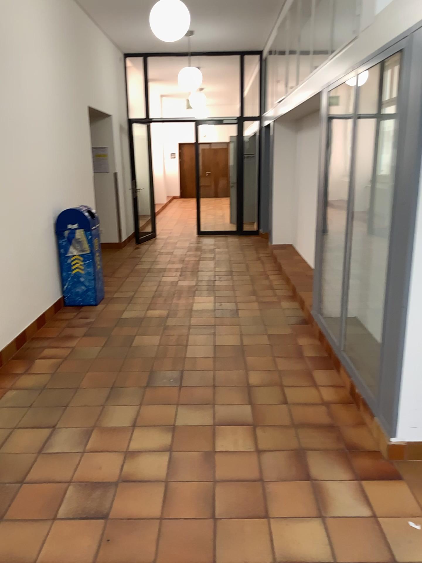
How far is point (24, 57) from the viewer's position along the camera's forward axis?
411 centimetres

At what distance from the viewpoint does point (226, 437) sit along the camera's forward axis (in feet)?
9.02

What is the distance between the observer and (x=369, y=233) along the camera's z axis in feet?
12.4

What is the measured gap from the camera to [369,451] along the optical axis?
8.55 feet

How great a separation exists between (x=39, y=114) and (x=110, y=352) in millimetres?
2432

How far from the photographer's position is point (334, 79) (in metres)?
3.86

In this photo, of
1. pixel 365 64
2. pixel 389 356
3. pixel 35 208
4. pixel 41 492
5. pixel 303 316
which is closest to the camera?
pixel 41 492

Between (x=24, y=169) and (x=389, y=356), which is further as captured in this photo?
(x=24, y=169)

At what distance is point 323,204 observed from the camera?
13.7ft

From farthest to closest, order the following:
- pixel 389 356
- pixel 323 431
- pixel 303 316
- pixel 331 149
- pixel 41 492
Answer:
pixel 303 316
pixel 331 149
pixel 323 431
pixel 389 356
pixel 41 492

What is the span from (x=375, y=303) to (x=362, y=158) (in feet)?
3.89

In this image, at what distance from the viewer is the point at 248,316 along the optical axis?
186 inches

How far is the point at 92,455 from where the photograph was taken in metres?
2.60

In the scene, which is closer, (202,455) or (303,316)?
(202,455)

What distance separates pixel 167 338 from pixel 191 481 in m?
1.90

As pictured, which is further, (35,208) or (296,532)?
(35,208)

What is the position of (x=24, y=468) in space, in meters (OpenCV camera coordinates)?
(-0.99, 1.03, 2.50)

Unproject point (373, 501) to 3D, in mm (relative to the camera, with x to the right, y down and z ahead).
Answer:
(779, 1076, 2225)

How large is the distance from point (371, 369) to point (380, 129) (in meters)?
1.79

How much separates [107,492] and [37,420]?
886mm

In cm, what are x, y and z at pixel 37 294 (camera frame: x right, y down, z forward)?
(-163, 18, 442)

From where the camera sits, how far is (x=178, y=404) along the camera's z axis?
3107mm

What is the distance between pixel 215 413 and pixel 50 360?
5.11 feet
